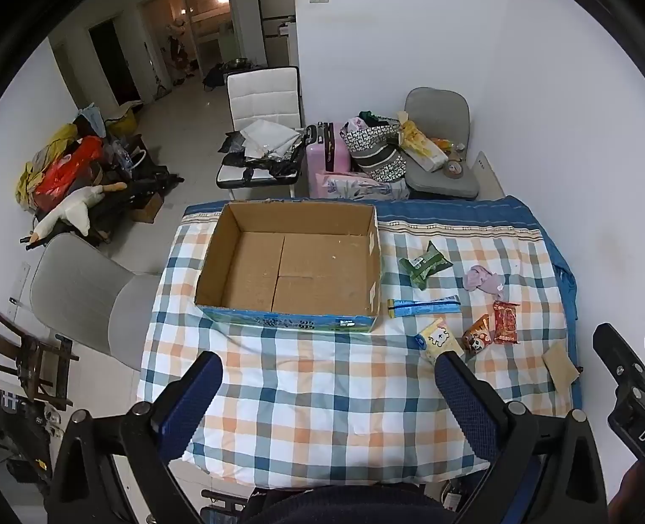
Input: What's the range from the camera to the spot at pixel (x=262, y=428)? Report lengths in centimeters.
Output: 40.1
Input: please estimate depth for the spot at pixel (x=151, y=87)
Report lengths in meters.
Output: 2.926
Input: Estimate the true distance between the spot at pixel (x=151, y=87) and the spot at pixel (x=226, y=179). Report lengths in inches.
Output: 156.1
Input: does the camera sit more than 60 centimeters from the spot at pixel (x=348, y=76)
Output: yes
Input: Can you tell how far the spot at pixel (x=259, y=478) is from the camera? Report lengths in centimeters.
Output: 35.5
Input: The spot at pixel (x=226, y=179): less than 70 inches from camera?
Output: yes
